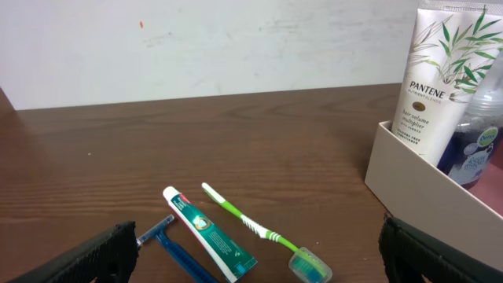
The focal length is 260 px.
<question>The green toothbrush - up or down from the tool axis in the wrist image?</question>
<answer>down</answer>
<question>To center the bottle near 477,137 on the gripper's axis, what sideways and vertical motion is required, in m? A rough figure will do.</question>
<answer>right 0.22 m, then down 0.03 m</answer>
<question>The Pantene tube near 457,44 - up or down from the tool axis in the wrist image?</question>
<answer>up</answer>
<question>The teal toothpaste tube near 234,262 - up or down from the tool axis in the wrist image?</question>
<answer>down</answer>
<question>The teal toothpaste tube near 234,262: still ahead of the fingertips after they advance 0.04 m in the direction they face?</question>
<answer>yes</answer>
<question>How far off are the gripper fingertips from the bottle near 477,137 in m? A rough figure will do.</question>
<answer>about 0.28 m</answer>
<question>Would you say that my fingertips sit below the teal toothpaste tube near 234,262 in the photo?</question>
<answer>no</answer>
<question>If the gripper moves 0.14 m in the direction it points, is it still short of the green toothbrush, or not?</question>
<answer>no</answer>
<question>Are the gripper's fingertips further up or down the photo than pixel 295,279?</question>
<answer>up</answer>
